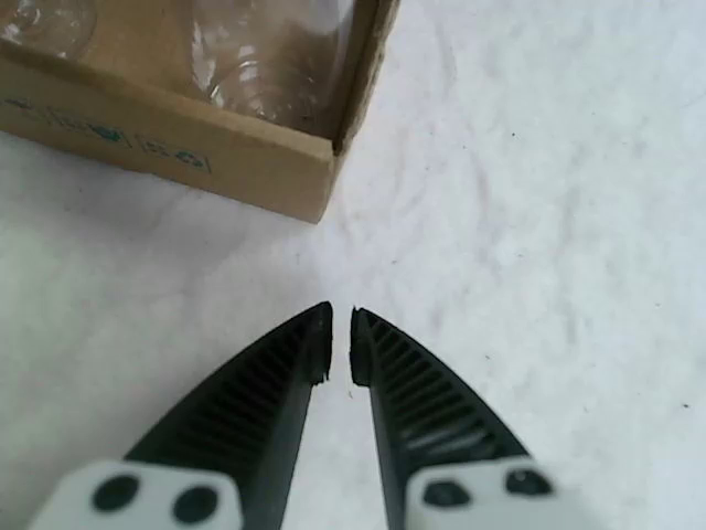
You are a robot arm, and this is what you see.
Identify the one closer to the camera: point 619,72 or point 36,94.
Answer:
point 36,94
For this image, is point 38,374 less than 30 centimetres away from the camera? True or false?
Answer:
true
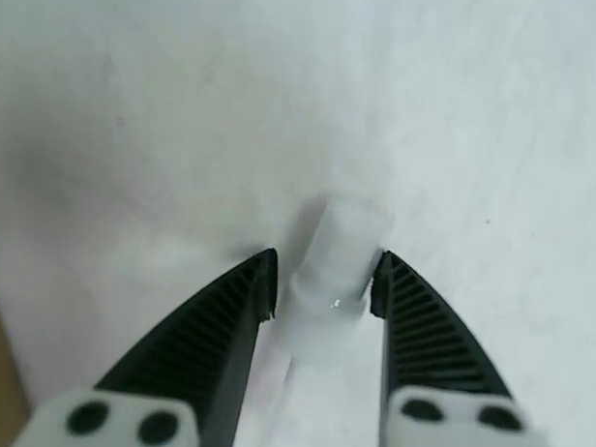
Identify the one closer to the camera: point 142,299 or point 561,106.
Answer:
point 561,106
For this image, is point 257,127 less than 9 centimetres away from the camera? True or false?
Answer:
false
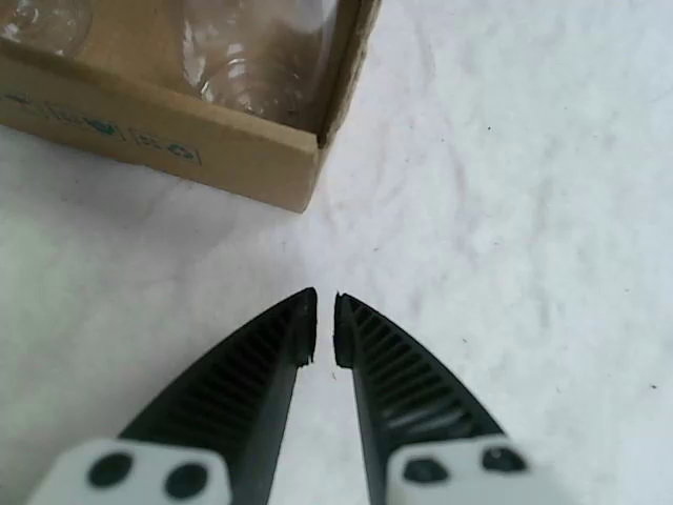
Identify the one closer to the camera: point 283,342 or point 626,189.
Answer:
point 283,342
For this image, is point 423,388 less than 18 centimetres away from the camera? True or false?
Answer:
true
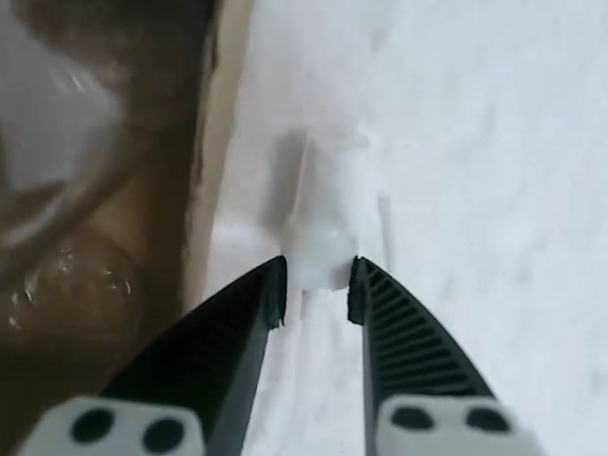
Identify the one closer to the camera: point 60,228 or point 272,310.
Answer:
point 272,310
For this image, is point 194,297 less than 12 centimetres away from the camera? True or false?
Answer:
false
